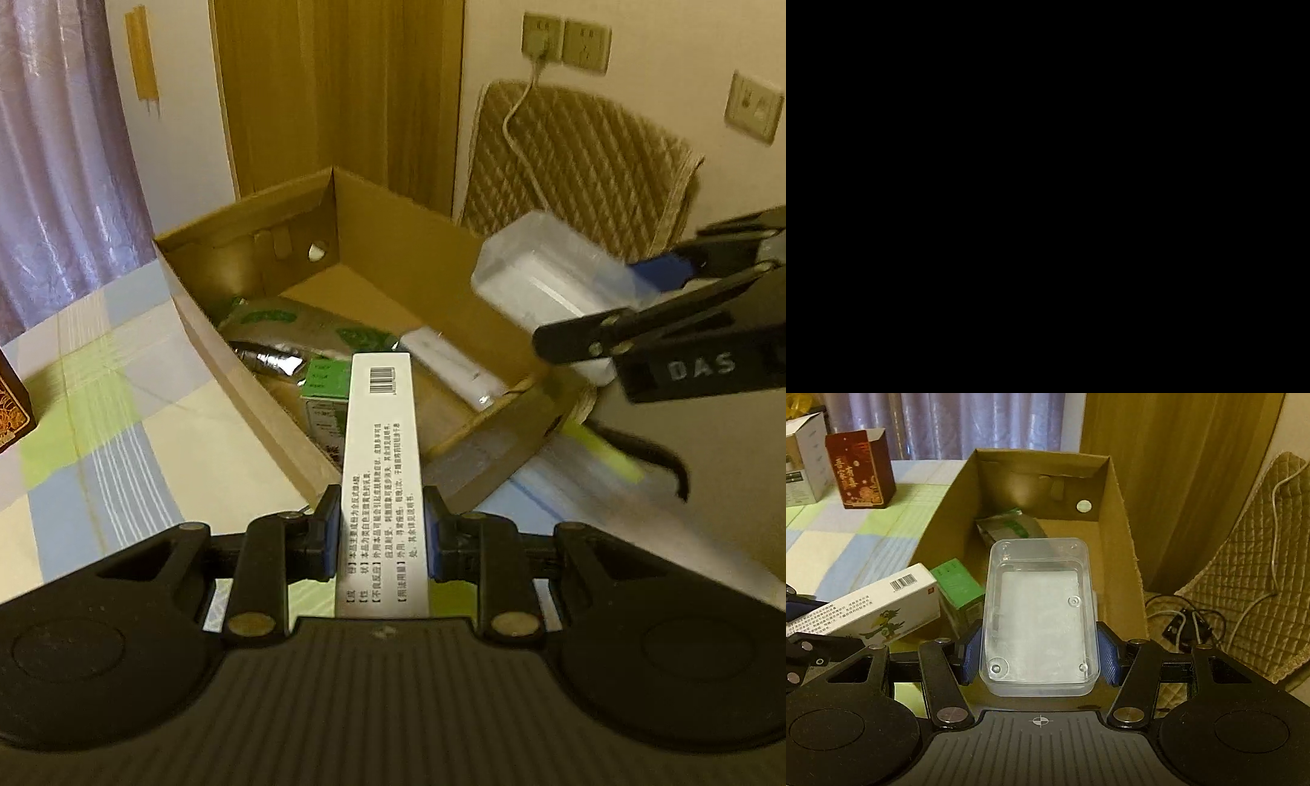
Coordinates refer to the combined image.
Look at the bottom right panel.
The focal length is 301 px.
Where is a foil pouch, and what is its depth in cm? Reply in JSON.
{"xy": [1011, 527], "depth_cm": 44.0}
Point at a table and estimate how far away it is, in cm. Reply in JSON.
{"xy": [840, 551], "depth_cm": 43.5}
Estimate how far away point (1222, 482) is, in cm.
66.6
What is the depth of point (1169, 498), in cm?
71.6
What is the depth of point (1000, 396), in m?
1.308
